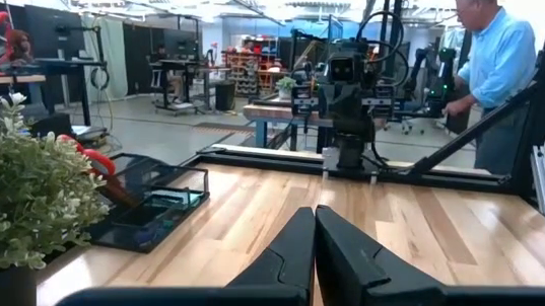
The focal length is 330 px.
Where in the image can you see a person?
[493, 72]

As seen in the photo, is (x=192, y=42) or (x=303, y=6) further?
(x=192, y=42)

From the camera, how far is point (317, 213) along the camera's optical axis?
10.0 centimetres

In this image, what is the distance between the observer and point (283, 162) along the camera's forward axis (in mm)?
789

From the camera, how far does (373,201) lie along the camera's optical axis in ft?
2.056

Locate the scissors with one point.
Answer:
(92, 163)

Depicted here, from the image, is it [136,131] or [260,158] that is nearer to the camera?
[260,158]

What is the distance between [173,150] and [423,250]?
11.437ft

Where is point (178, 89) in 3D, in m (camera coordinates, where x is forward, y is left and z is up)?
(5.552, 1.552, 1.044)

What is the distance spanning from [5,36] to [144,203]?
3595 millimetres

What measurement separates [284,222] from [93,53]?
14.697 feet

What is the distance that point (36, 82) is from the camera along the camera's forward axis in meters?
3.317

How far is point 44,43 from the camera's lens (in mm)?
3476

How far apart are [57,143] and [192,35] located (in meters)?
5.371

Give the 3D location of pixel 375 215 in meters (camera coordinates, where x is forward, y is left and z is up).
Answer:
(0.562, -0.179, -0.109)

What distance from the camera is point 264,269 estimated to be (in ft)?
0.210

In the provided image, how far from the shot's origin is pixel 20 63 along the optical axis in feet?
10.542

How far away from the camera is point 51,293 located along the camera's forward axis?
35.6cm

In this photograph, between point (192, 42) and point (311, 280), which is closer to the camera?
point (311, 280)
